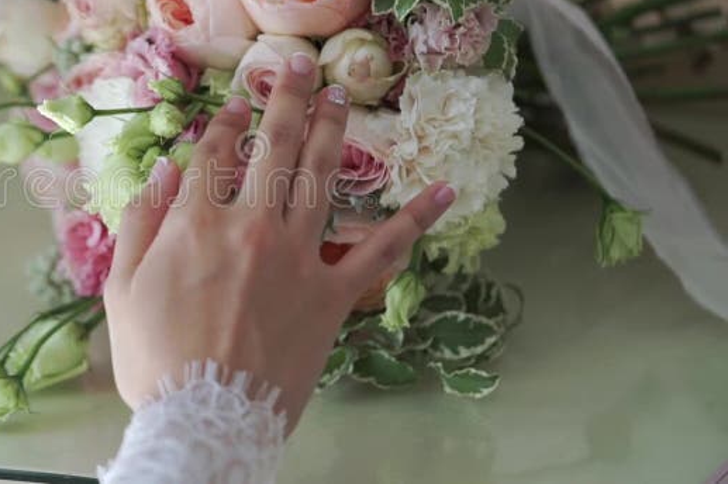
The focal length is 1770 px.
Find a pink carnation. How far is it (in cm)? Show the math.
Pixel: (449, 37)
Edge pixels: (411, 41), (496, 27)
Apparent span = √((496 - 411)² + (41 - 27)²) = 86 px
Physical span ≈ 4.2 cm
Distance from the camera = focal length · physical span / apparent span = 1770 · 4.2 / 86 = 86.4 cm
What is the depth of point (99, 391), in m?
0.959
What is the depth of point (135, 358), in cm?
80.7
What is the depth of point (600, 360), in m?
0.966
